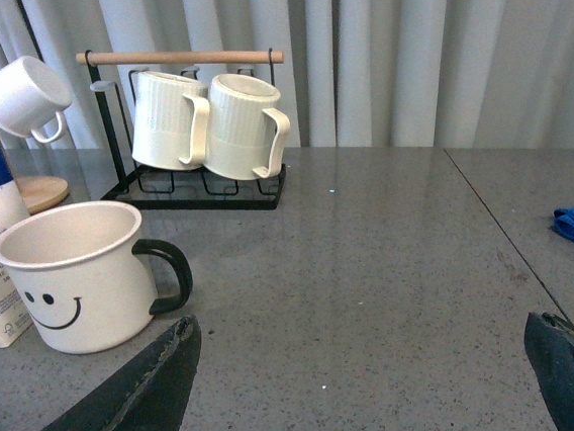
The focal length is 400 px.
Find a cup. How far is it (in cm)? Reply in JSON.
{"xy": [76, 263], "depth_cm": 26.0}
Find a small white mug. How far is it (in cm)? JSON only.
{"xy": [172, 106], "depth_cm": 43.5}
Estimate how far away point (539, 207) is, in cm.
50.6
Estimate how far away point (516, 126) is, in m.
0.729
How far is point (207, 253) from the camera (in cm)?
42.3
